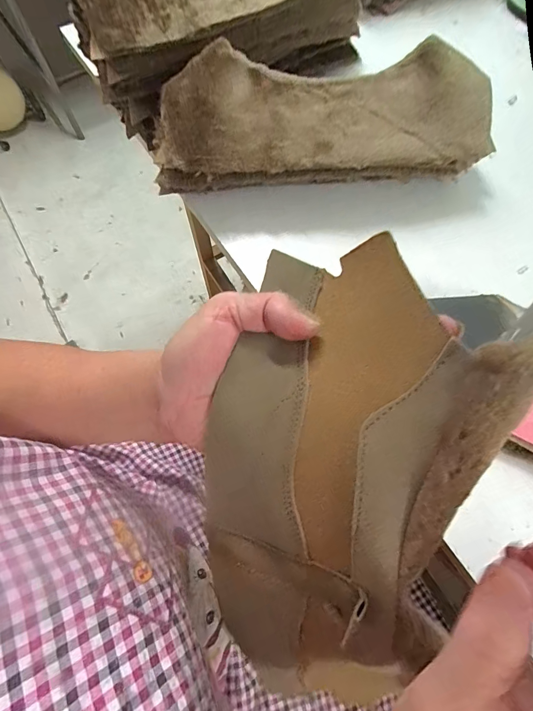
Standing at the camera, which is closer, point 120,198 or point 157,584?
point 157,584

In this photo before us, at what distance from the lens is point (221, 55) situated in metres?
0.37

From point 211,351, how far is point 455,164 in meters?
0.38

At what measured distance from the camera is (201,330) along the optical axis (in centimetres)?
19.0

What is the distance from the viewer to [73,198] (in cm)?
141.7

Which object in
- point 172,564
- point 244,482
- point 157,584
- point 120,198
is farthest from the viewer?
point 120,198

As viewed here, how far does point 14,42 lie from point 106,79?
200.6cm

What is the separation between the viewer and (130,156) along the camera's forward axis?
146.9 cm

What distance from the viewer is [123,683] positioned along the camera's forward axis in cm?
17.3

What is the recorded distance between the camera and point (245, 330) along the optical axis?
0.20 meters

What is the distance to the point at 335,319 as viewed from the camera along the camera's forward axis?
7.40 inches

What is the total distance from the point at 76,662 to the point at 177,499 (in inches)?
9.66

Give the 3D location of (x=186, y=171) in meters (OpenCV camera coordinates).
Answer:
(-0.085, -0.196, 0.384)

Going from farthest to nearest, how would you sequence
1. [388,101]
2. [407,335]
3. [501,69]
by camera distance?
[501,69] → [388,101] → [407,335]

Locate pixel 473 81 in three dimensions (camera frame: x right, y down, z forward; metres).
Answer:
(0.218, -0.290, 0.381)

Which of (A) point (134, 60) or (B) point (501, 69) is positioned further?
(B) point (501, 69)

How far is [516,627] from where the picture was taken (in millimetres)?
125

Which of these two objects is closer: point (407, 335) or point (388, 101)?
point (407, 335)

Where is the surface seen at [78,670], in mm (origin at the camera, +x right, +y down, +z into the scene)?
(-86, 145, 166)

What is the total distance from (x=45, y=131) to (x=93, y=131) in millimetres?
205

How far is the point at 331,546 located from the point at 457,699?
64mm

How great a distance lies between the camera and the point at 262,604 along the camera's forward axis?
0.680 feet

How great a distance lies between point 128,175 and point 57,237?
1.204 ft
